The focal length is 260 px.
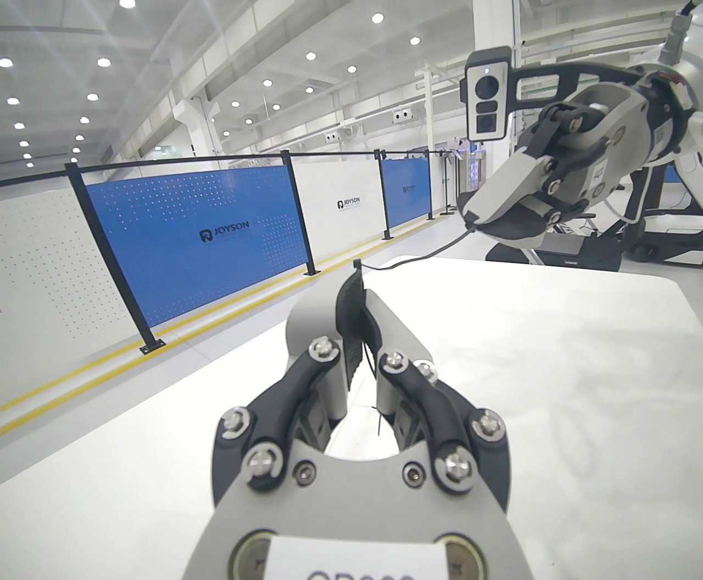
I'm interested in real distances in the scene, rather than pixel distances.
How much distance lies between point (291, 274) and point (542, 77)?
2664 millimetres

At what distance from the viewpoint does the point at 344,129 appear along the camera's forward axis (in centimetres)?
538.8

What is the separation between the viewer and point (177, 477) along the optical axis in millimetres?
235

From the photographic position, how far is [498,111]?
213 mm

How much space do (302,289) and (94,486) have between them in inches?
85.37

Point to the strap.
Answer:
(422,256)

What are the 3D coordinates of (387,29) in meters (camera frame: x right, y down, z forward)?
(0.507, -4.484, 4.261)

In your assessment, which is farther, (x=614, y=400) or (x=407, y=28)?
(x=407, y=28)

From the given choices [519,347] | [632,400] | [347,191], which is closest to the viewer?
[632,400]

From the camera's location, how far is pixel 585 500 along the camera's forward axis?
17.2 centimetres

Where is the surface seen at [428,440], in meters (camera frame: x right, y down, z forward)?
(0.018, 0.038, 0.066)

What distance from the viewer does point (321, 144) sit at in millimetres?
5545

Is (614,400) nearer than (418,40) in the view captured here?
Yes

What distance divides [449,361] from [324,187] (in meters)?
2.72

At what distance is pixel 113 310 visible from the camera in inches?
59.81

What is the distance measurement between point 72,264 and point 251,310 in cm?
110.6

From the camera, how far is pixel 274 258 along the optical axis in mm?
2365

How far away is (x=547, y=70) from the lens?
0.19 meters
